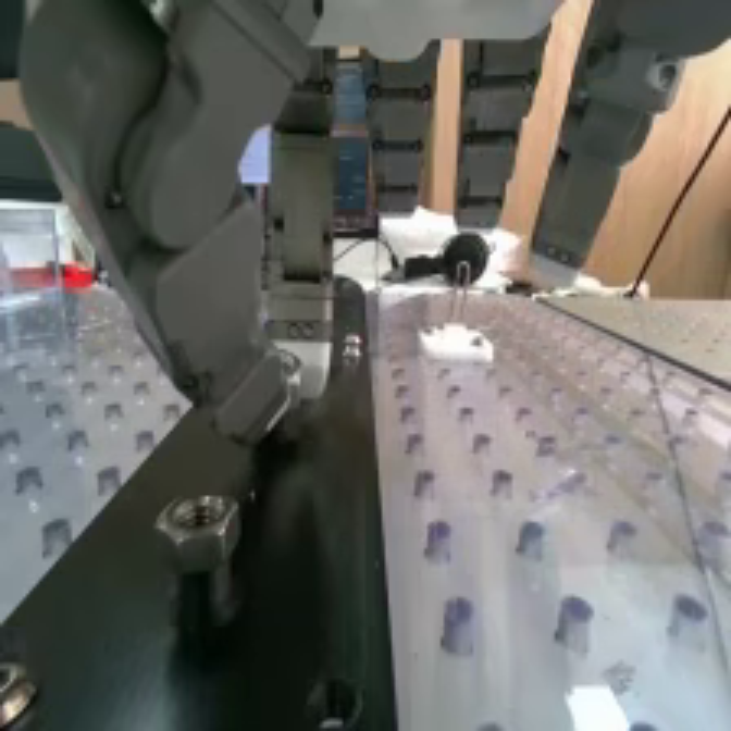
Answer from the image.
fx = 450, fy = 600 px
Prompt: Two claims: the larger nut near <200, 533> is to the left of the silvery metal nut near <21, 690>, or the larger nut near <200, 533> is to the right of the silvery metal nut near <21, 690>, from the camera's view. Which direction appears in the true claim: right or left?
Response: right

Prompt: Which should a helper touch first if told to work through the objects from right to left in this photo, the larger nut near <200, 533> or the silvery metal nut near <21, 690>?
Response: the larger nut

